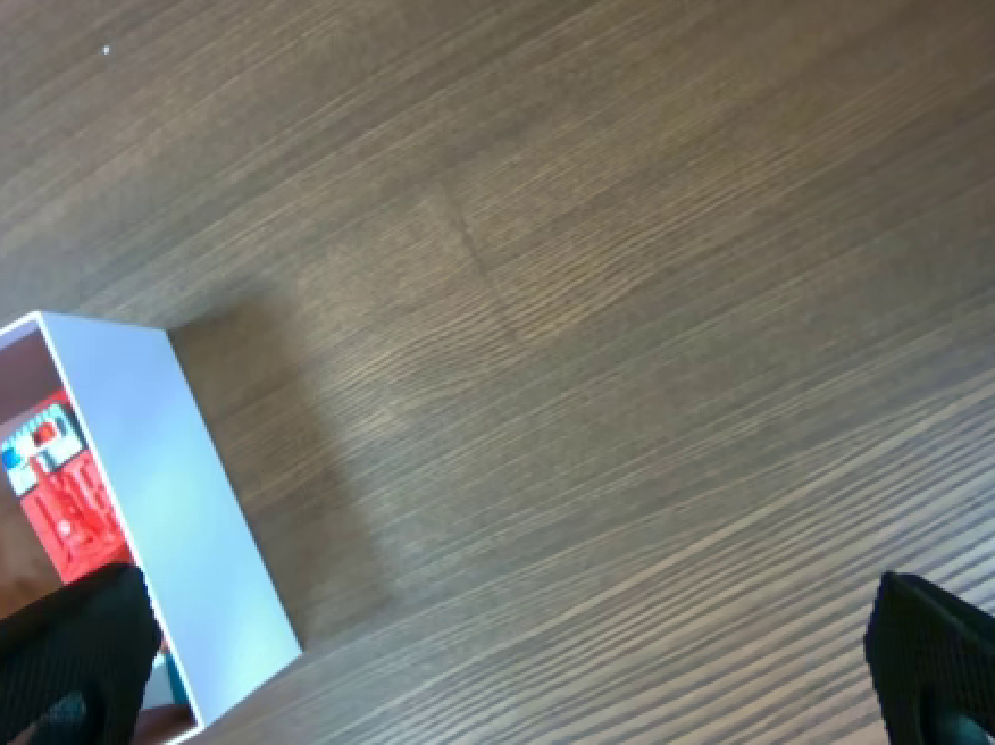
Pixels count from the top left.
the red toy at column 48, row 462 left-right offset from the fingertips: Left 21 cm
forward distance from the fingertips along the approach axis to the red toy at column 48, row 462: 21 cm
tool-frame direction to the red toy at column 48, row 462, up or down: Down
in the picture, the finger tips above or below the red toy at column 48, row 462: Below
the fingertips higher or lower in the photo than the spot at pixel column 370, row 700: Higher
